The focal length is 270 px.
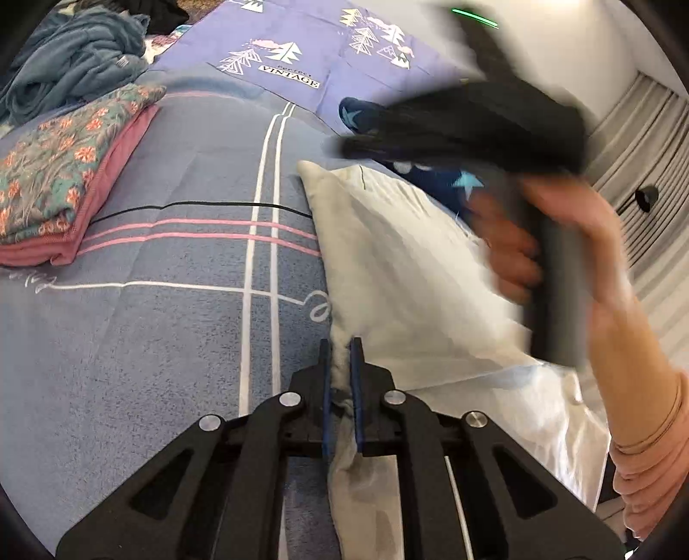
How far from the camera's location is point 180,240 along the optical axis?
13.2 cm

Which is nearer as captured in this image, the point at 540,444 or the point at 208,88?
the point at 540,444

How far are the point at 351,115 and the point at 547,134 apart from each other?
0.341 m

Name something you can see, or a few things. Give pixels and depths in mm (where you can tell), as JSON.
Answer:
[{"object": "cream-white garment", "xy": [414, 267]}, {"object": "blue-grey bedspread", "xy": [151, 345], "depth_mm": 92}, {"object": "purple printed sheet", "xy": [302, 56], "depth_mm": 581}]

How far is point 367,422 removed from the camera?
7.3 cm

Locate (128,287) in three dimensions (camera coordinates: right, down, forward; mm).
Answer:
(-112, 4, 105)

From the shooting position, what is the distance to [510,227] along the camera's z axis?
111mm

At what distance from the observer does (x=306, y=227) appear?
0.558ft

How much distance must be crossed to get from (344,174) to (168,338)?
197mm

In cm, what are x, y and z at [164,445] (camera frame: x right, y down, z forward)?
(-6.7, 6.3, 6.9)

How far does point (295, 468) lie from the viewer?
0.082 metres

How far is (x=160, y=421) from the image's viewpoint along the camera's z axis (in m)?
0.074

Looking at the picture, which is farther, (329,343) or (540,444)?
(540,444)

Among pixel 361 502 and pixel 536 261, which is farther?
pixel 536 261

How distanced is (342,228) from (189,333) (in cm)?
10.9

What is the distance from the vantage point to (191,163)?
19.4 centimetres

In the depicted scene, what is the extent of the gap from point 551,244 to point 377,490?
0.442 feet

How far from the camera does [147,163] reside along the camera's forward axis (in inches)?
7.58
